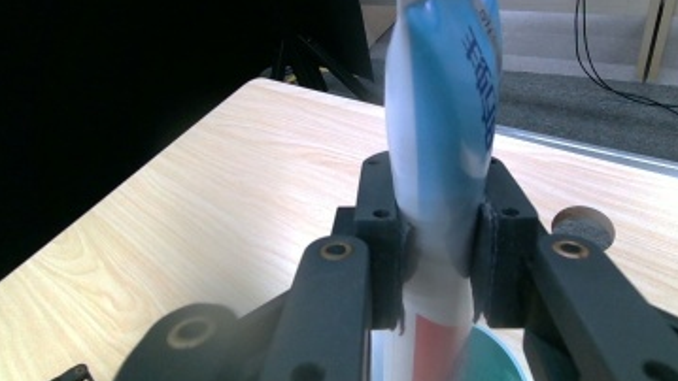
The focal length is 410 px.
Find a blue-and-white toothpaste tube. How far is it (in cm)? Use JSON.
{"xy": [444, 53], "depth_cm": 6.4}
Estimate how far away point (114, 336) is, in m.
0.39
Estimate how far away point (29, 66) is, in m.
0.91
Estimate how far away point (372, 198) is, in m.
0.08
